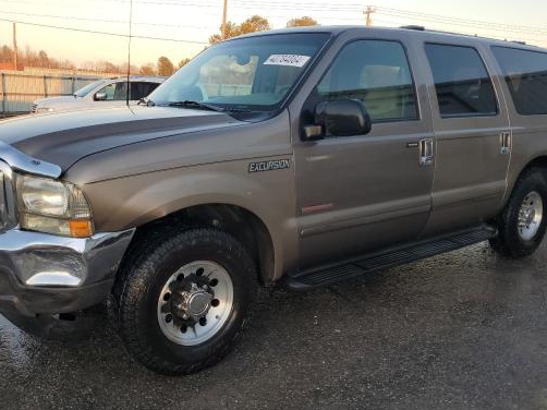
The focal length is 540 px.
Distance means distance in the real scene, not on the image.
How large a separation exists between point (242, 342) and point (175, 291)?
75 centimetres

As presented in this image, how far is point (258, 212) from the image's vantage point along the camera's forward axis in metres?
3.06

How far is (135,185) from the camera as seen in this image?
259cm

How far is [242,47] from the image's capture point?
13.4 feet

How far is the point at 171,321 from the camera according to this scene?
2.95 metres

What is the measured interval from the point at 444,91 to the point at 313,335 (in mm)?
2091

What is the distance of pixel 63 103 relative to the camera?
45.7 feet

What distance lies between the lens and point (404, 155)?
148 inches

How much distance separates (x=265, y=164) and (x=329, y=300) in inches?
60.7

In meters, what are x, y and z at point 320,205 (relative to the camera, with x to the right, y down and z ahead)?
(0.30, 0.00, 3.37)

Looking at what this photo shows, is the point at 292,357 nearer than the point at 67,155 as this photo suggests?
No

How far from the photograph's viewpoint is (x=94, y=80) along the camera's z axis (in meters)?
28.3

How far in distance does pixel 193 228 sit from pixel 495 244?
11.8ft

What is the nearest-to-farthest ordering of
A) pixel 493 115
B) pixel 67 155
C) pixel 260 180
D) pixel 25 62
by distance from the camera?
1. pixel 67 155
2. pixel 260 180
3. pixel 493 115
4. pixel 25 62

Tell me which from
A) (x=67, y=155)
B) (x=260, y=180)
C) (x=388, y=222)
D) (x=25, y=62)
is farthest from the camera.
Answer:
(x=25, y=62)

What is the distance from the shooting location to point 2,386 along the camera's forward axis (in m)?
2.84

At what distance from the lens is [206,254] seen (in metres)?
2.86

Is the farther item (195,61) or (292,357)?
(195,61)

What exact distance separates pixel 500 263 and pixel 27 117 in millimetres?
4310

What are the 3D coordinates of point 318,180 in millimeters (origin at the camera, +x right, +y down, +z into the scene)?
(277, -150, 3309)

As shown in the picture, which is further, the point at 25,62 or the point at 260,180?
the point at 25,62

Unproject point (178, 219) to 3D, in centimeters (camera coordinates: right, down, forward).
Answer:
(-53, 8, 296)

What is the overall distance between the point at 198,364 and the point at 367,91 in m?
2.08
